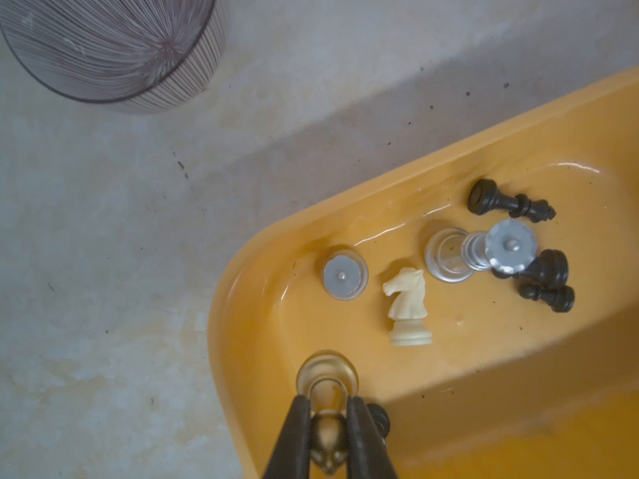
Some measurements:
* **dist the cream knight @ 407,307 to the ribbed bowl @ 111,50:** 9 inches
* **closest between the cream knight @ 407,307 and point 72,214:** the cream knight @ 407,307
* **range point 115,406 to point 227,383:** 5 inches
